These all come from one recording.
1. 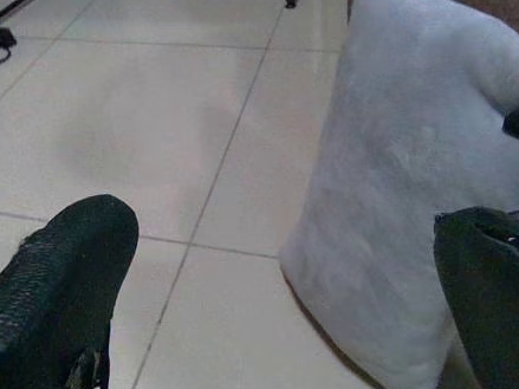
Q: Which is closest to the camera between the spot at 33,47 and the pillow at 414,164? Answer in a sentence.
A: From the camera's viewpoint, the closer of the spot at 33,47 and the pillow at 414,164 is the pillow at 414,164.
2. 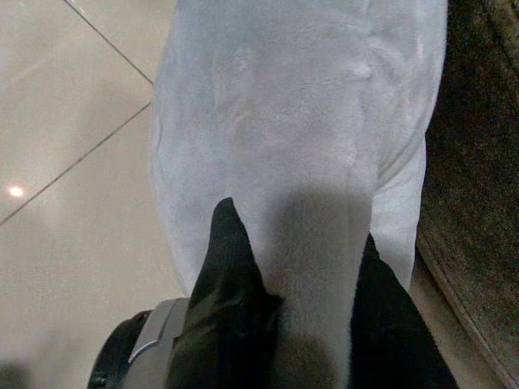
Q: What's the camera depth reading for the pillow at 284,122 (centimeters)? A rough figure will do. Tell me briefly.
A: The depth at the pillow at 284,122 is 7cm.
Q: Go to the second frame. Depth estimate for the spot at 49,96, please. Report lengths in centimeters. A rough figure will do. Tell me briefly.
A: The spot at 49,96 appears at a camera distance of 57cm.
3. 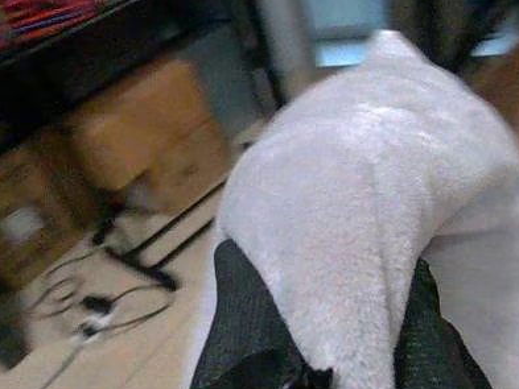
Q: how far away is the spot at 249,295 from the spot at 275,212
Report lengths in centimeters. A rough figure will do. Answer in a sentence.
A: In the real scene, the spot at 275,212 and the spot at 249,295 are separated by 1cm, point to point.
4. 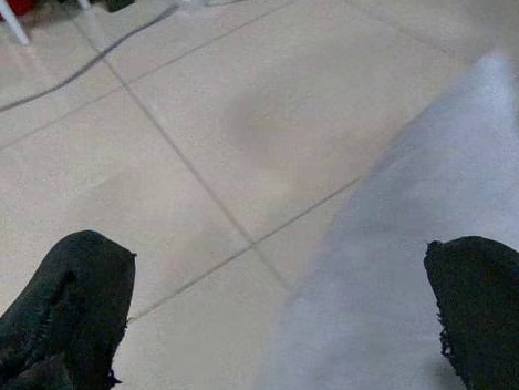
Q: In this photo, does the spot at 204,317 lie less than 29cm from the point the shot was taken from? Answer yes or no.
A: no
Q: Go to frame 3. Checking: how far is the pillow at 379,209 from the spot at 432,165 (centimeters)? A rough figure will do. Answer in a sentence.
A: The vector from the pillow at 379,209 to the spot at 432,165 has a length of 2cm.
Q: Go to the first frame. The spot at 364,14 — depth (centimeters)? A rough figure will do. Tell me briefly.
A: The spot at 364,14 appears at a camera distance of 46cm.
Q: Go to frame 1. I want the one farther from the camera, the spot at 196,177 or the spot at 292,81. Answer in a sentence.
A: Depth comparison of the spot at 196,177 and the spot at 292,81: the farther is the spot at 292,81.
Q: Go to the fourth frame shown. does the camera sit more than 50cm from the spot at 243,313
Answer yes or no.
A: yes
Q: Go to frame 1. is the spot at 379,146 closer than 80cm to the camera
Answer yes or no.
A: yes
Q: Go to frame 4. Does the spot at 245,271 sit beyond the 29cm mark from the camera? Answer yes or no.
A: yes
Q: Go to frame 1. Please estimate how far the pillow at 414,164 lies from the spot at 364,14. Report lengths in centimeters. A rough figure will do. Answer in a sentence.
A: A string stretched from the pillow at 414,164 to the spot at 364,14 would measure 16cm.
